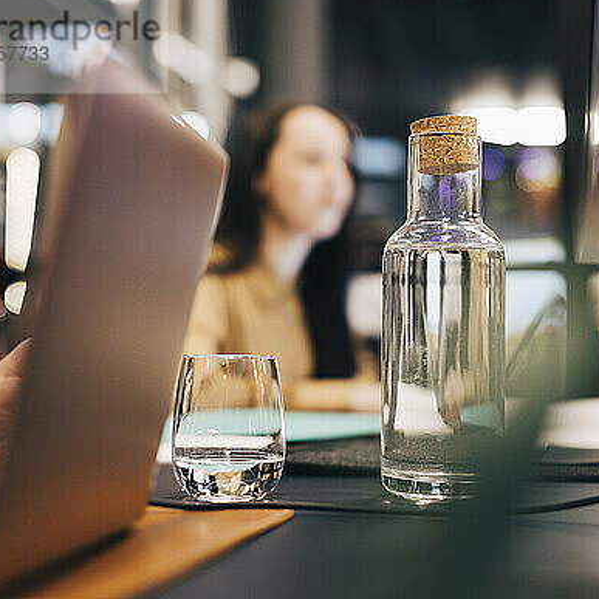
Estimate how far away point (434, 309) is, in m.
0.499
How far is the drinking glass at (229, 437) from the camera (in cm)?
48.6
